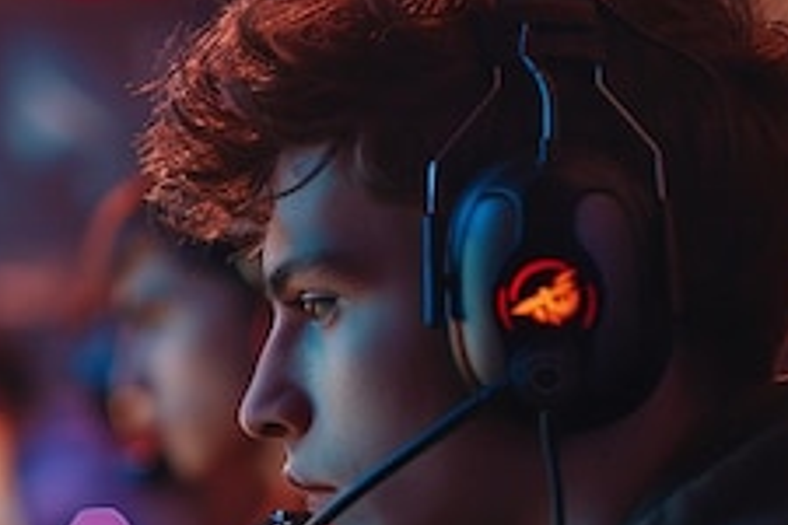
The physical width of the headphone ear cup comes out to 9 centimeters.
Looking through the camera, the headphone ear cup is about 134 centimeters away.
